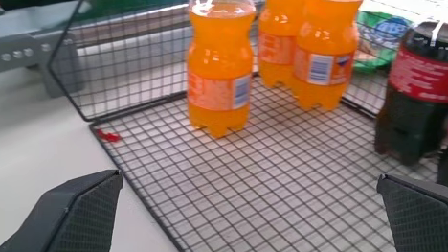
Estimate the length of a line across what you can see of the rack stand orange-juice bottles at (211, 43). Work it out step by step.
Actual size ≈ 5.4 cm
Endpoints: (190, 43), (251, 43)
Apparent size = 251 - 190 = 61 px
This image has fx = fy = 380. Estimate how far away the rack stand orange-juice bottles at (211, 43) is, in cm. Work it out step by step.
Distance from the camera = focal length × actual size / apparent size = 380 × 5.4 / 61 = 33.6 cm
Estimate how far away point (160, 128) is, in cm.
39.6
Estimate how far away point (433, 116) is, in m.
0.31
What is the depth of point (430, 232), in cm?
7.8
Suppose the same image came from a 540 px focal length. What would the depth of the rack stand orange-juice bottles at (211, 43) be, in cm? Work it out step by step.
Distance from the camera = focal length × actual size / apparent size = 540 × 5.4 / 61 = 47.8 cm
